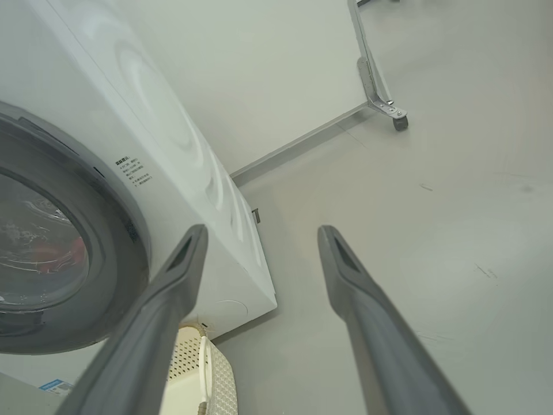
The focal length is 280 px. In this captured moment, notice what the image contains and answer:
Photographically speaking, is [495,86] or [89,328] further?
[495,86]

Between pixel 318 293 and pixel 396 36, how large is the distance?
1.614 metres

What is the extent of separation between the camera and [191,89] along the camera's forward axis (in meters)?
0.873

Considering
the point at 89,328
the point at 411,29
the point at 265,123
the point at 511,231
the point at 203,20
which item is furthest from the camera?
the point at 411,29

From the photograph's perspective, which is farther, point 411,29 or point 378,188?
point 411,29

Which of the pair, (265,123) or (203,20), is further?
(265,123)

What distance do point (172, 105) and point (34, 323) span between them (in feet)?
1.615

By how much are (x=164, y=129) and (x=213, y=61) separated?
48.6 cm

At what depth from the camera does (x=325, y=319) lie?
57.6 centimetres

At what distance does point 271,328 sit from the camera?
0.607 m

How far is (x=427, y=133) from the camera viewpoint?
0.880m

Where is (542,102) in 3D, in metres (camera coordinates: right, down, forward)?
(0.696, -0.274, 0.769)

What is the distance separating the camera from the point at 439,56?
3.992ft

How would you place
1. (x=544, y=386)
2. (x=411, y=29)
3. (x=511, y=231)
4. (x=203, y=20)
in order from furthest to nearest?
(x=411, y=29) → (x=203, y=20) → (x=511, y=231) → (x=544, y=386)

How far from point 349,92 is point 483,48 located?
0.572 metres

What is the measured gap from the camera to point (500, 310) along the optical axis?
46.5 centimetres

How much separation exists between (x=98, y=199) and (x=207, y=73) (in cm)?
65.5

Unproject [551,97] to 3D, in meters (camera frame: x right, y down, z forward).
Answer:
(0.720, -0.288, 0.767)

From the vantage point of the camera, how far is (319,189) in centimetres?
90.2

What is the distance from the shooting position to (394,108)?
37.82 inches

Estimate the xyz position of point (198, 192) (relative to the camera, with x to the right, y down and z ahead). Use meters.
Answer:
(-0.134, -0.026, 0.475)

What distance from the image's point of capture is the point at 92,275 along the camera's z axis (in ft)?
1.408

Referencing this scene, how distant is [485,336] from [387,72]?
120.9cm
